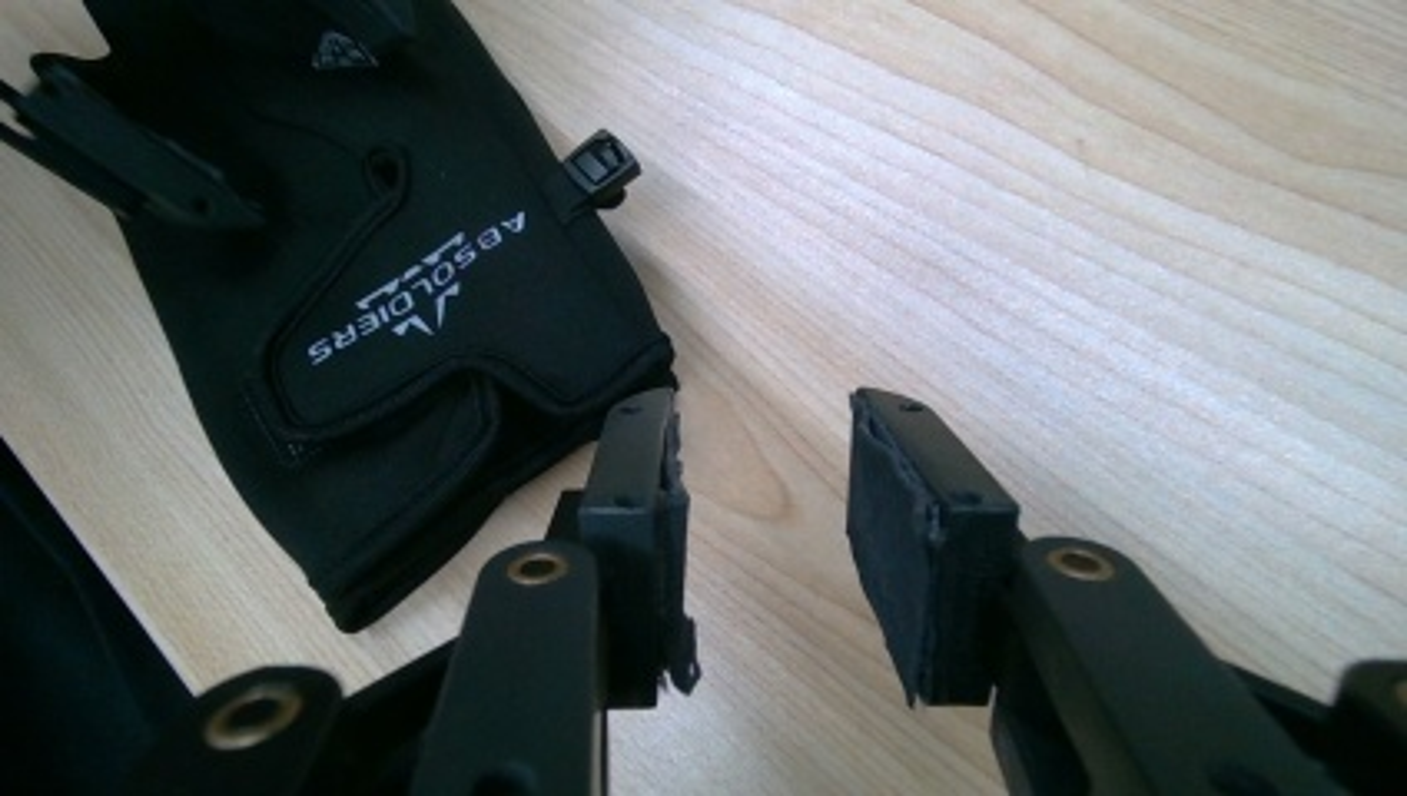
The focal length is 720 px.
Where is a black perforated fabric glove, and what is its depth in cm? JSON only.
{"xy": [396, 296], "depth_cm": 15.0}
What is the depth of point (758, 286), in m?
0.165
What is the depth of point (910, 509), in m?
0.078
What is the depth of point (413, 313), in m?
0.149
